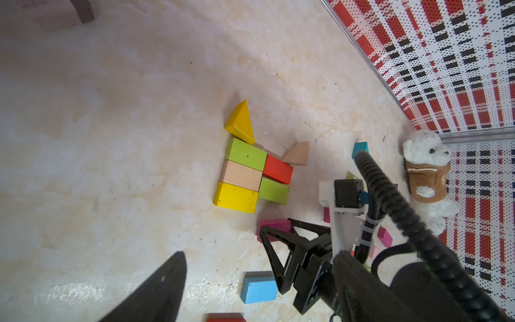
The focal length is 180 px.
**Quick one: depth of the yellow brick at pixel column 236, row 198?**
25.2cm

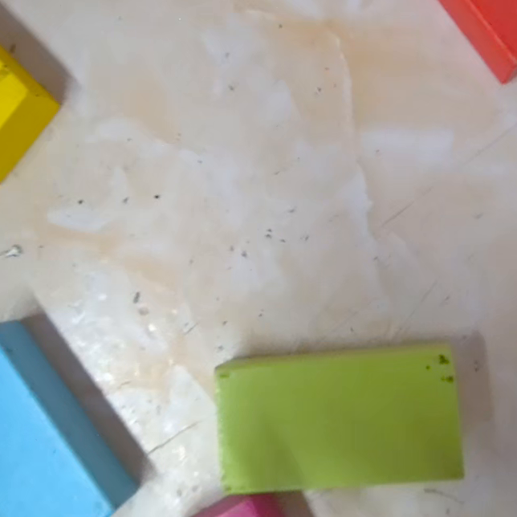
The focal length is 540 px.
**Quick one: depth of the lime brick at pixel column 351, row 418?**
13.3cm

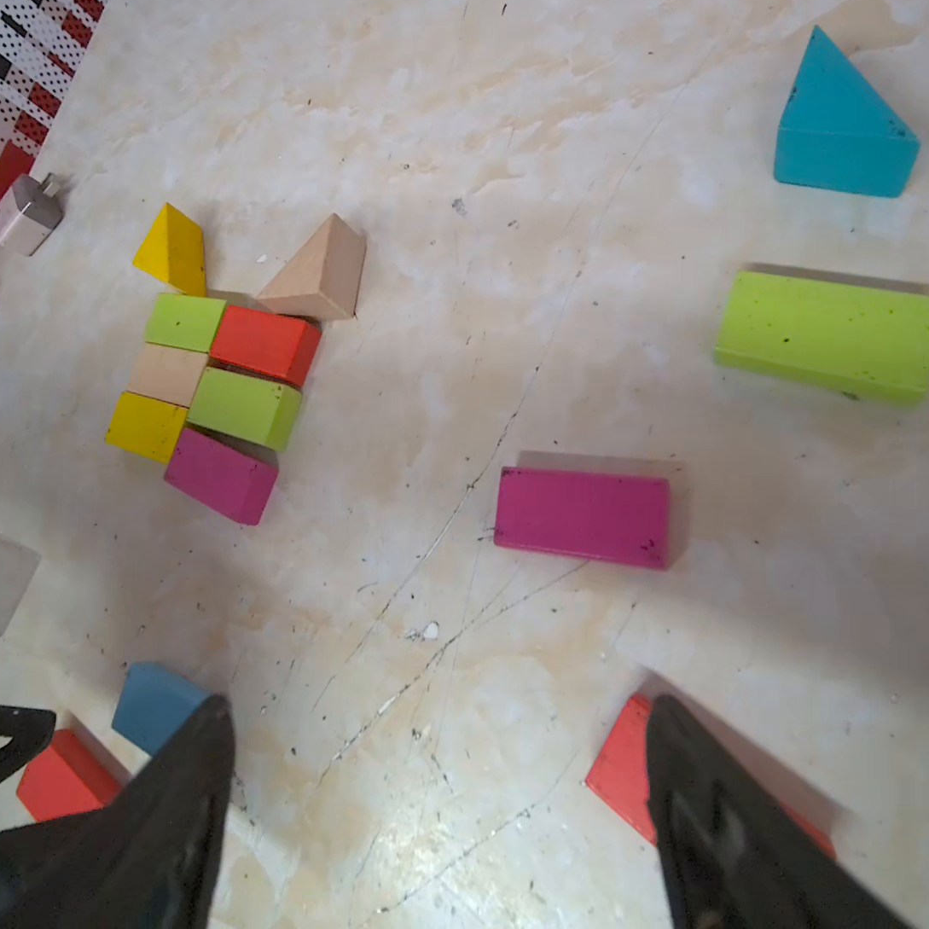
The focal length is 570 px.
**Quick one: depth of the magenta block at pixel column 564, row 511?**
20.7cm

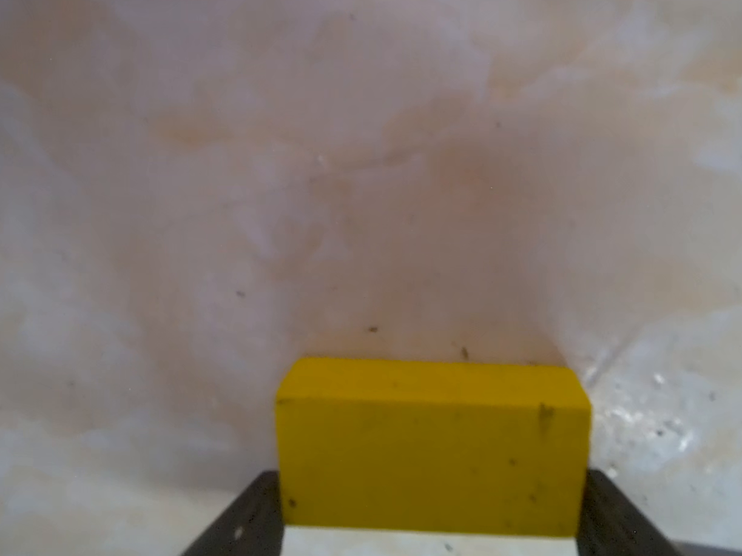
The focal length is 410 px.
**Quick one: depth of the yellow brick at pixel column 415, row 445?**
7.9cm

